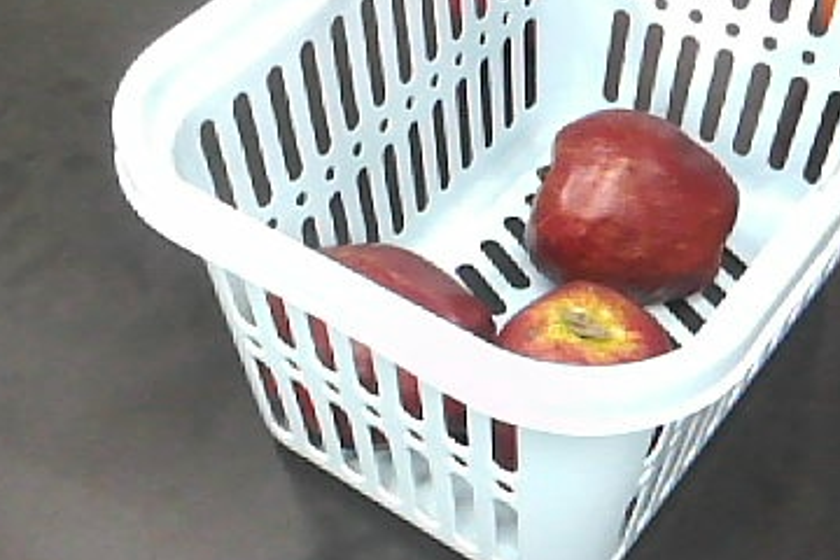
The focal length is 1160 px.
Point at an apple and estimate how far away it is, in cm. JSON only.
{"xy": [635, 204], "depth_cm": 42.2}
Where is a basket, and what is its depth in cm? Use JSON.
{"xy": [241, 157], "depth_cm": 37.4}
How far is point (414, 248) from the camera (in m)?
0.487
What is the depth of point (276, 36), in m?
0.363
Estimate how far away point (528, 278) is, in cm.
48.6
